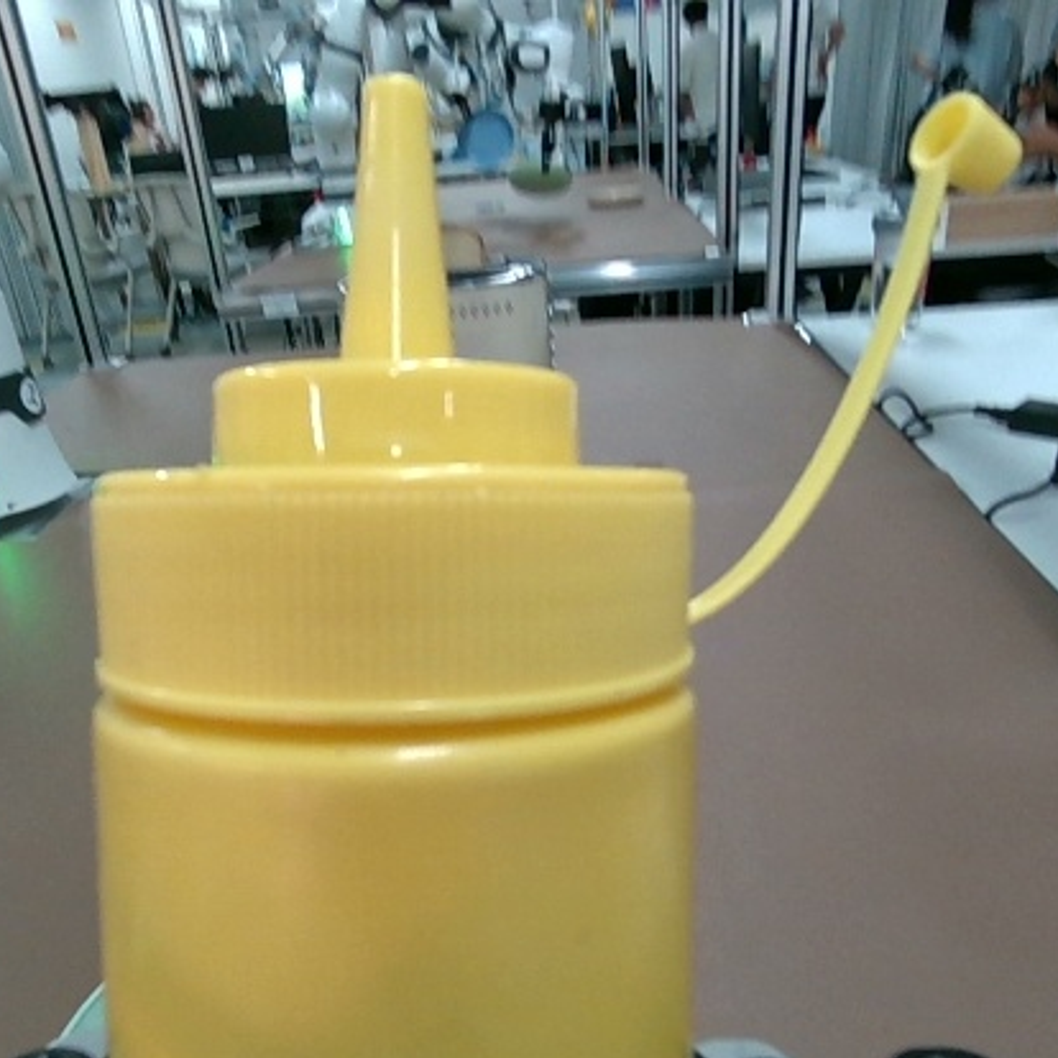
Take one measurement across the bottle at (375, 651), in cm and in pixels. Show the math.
Physical span ~ 5.3 cm
Opposite edges: (103, 651), (691, 651)
Span in pixels = 691 - 103 = 588 px
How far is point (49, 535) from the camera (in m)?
1.019
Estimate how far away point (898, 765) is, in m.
0.586
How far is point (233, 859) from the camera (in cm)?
7.9
